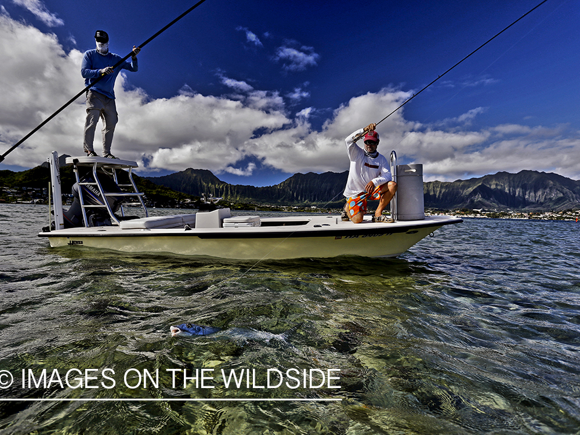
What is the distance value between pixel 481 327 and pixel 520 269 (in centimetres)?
443

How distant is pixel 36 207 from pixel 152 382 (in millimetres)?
69332

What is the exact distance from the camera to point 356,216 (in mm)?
6371

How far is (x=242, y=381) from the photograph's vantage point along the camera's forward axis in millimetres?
1915

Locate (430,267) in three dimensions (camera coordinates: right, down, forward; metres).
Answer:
(3.35, 1.20, 6.39)

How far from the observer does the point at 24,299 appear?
337 cm

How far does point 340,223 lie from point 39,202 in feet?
286

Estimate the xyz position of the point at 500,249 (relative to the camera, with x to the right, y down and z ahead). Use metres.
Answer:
(7.35, 1.14, 9.49)

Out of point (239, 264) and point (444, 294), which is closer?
point (444, 294)

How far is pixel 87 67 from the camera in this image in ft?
21.4

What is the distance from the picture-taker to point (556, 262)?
723 centimetres

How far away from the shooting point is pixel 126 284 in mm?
4210

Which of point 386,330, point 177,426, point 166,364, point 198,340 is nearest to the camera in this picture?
point 177,426

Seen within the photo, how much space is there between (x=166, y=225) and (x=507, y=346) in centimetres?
712

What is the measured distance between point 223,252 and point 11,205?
74931 mm

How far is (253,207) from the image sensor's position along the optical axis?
55.8 meters

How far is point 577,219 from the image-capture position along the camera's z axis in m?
59.6

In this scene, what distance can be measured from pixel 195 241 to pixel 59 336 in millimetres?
3676

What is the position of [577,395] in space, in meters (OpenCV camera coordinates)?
(2.05, 1.28, 1.97)

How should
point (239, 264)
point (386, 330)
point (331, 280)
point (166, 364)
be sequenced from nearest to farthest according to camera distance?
point (166, 364) → point (386, 330) → point (331, 280) → point (239, 264)

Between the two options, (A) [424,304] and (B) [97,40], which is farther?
(B) [97,40]

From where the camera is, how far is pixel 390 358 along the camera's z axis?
7.65ft

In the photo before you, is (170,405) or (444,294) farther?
(444,294)
